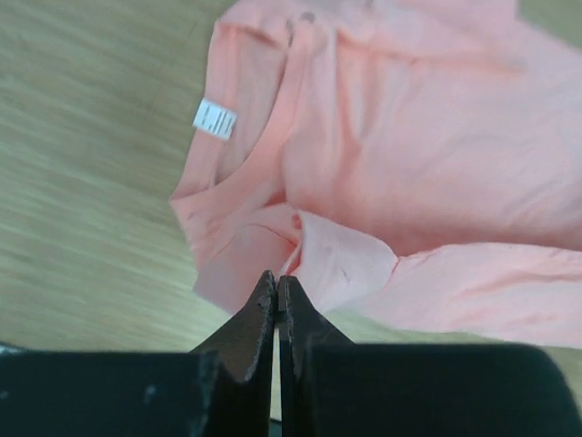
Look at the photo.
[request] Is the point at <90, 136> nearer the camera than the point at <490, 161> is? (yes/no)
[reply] yes
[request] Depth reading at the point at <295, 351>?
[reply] 7.9 cm
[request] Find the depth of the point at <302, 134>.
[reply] 40.2 cm
